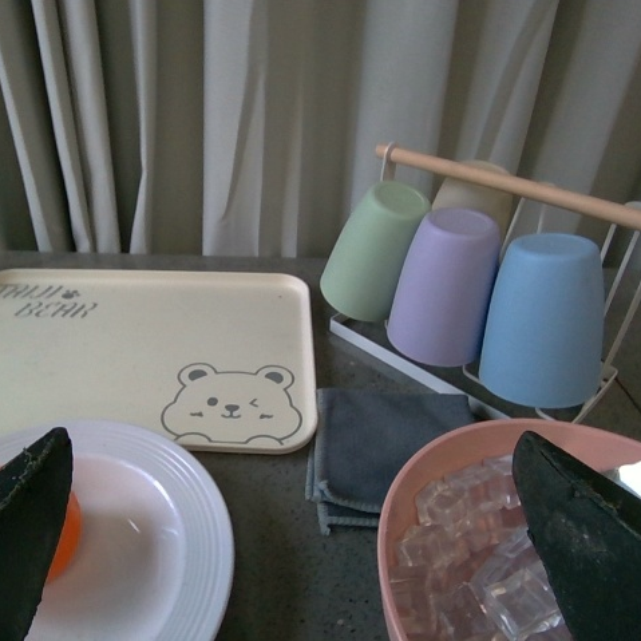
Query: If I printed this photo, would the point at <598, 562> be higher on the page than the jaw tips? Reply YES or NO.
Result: NO
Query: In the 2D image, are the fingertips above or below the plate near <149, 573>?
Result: above
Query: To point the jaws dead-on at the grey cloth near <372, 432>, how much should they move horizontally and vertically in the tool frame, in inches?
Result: right by 3.4 / down by 8.0
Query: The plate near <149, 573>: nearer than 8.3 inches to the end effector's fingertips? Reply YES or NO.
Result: NO
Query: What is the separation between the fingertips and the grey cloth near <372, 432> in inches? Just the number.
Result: 12.7
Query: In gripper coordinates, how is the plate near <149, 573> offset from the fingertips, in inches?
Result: left by 2.7 / down by 8.6 / forward by 5.0
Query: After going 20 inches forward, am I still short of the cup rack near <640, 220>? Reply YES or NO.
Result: NO
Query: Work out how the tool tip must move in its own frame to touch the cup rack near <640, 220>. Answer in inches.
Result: right by 10.2 / down by 1.9 / forward by 10.8
